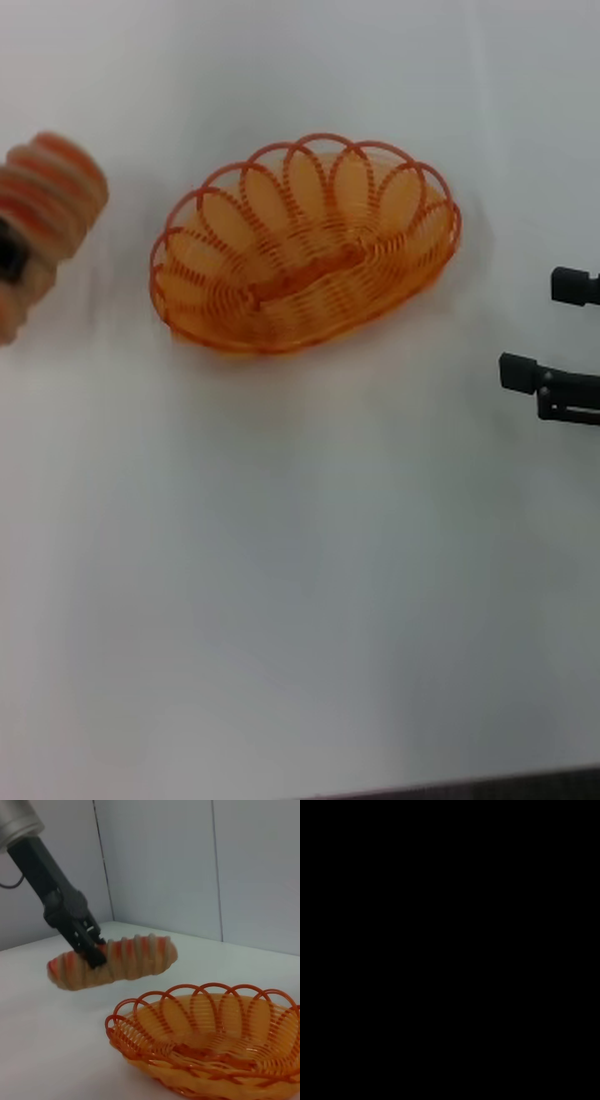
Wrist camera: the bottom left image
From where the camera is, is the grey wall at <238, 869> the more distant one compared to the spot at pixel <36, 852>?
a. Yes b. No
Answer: a
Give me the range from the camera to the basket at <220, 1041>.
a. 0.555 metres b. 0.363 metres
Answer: b
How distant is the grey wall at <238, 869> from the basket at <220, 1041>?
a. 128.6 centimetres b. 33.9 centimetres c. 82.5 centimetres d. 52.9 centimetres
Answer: b
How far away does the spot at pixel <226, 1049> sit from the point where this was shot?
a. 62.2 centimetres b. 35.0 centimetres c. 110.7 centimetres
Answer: b
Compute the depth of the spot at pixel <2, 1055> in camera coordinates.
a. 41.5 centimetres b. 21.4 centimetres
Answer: a
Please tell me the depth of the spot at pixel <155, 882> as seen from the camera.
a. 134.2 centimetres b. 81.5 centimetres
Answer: b
